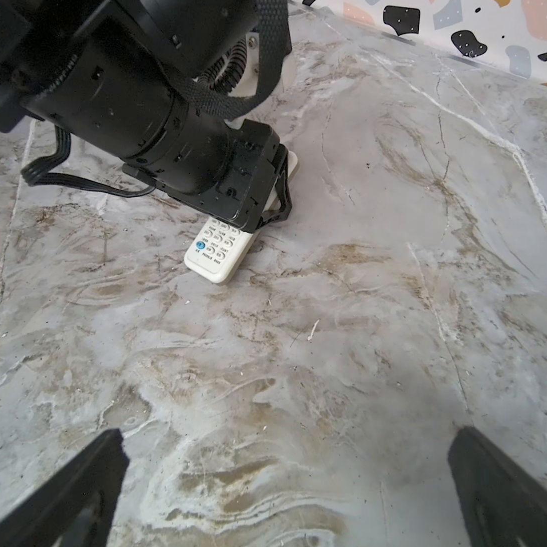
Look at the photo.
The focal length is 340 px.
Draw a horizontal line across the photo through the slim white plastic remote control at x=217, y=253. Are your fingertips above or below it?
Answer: below
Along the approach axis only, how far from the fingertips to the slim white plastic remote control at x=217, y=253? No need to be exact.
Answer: 0.19 meters
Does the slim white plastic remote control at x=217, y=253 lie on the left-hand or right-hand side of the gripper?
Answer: left
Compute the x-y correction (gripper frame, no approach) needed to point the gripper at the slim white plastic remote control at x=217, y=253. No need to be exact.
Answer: left 0.06 meters, then down 0.04 meters
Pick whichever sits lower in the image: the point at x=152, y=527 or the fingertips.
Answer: the point at x=152, y=527
